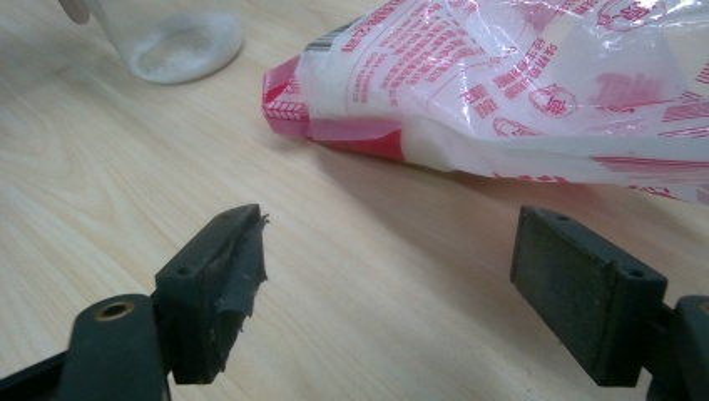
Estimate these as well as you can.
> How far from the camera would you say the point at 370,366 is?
about 12.4 cm
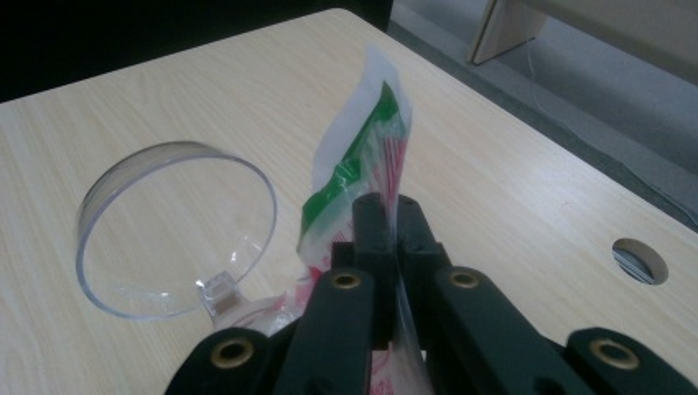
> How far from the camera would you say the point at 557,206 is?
about 36.1 cm
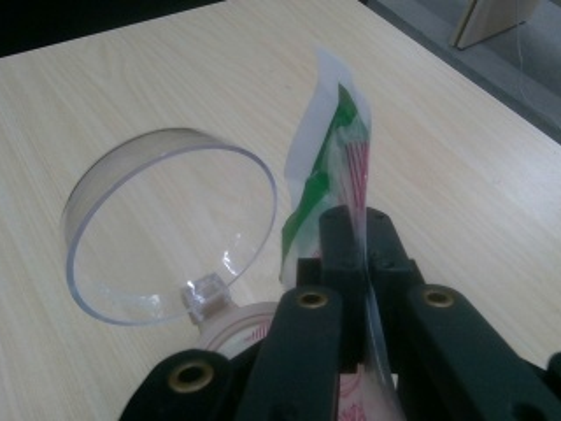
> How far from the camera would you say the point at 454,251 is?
about 30.6 cm
